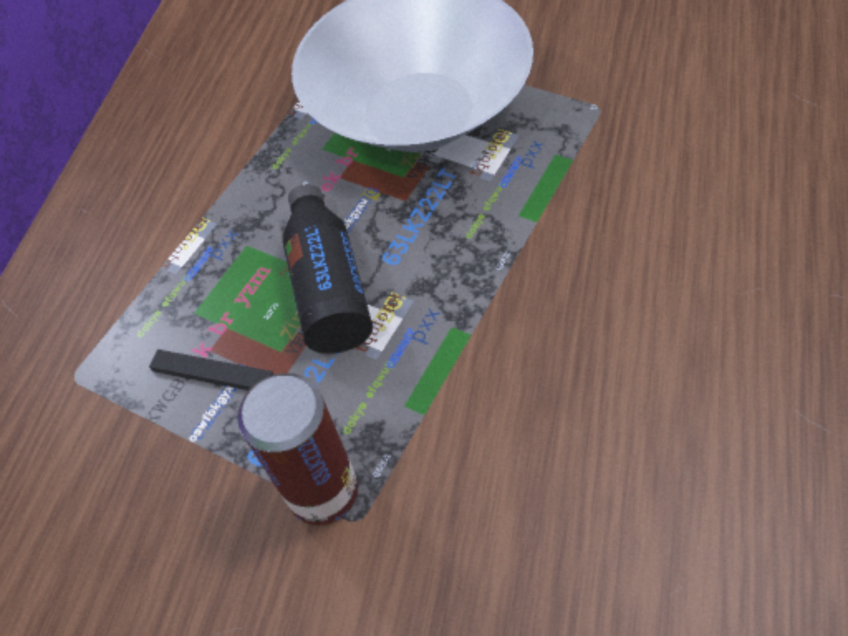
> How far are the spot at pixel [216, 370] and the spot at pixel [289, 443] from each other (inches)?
8.0 inches
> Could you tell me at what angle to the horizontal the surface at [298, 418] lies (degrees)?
0°
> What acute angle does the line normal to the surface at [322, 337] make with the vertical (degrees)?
90°
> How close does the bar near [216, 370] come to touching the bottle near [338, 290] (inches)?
1.4 inches
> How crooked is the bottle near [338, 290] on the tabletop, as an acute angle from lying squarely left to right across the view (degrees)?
75°
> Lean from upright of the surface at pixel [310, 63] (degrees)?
39°
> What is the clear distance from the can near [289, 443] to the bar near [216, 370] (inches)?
2.8 inches
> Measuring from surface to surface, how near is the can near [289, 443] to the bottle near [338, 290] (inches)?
3.4 inches
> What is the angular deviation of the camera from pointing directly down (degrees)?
34°
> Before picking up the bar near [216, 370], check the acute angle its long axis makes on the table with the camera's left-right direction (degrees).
15°
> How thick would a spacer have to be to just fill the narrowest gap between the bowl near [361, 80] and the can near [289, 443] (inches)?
10.1 inches
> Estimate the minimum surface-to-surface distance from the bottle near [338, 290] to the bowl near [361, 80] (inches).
1.9 inches
